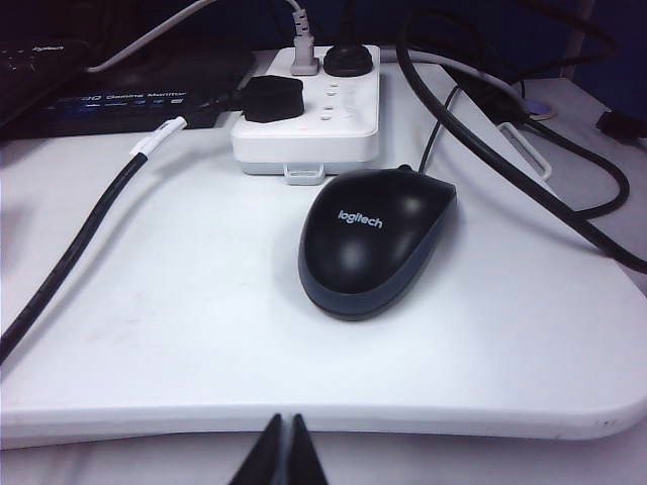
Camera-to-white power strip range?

274 millimeters or so.

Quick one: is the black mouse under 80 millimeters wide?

Yes.

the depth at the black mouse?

The depth is 199 millimeters.

